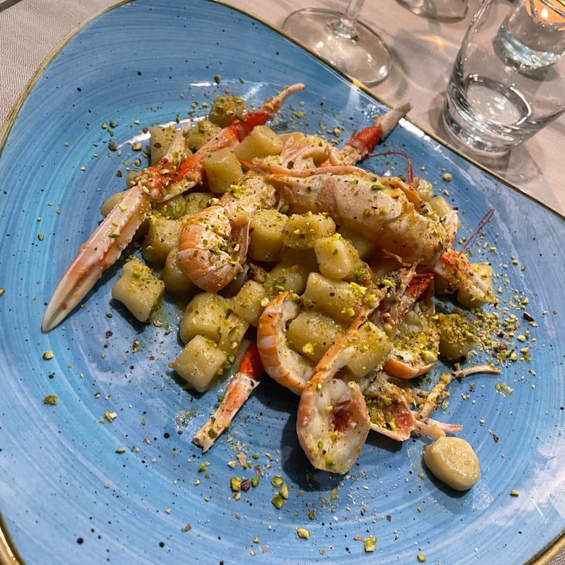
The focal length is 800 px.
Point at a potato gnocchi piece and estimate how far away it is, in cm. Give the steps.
Location: (138, 289)
Edges: (131, 259), (146, 320)
Span in the image = √((146 − 131)² + (320 − 259)²) = 63 px
Physical span ≈ 2.8 cm
Distance = focal length × physical span / span in the image = 800 × 2.8 / 63 = 35.6 cm
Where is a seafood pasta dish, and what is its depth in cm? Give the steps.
Location: (296, 281)
Edges: (131, 175), (477, 461)
Span in the image = √((477 − 131)² + (461 − 175)²) = 449 px
Physical span ≈ 20.5 cm
Distance = focal length × physical span / span in the image = 800 × 20.5 / 449 = 36.5 cm
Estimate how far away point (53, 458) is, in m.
0.306
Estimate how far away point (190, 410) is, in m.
0.342
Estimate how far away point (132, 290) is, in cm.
34.8
